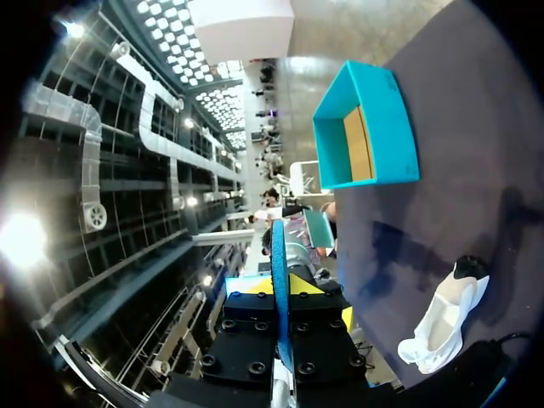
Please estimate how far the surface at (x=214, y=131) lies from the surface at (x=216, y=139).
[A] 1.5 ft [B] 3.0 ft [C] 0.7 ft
A
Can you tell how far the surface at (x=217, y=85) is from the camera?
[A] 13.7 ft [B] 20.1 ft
B
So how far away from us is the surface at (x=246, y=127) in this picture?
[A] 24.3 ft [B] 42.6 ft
A
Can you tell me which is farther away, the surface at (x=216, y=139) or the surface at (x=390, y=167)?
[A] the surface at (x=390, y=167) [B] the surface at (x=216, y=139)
B
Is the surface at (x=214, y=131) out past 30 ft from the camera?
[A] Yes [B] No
B
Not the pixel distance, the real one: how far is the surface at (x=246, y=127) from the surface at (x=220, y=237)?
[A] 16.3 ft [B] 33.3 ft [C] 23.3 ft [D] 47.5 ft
A
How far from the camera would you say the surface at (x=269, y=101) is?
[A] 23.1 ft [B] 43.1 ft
A
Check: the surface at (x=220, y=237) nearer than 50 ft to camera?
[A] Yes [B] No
A
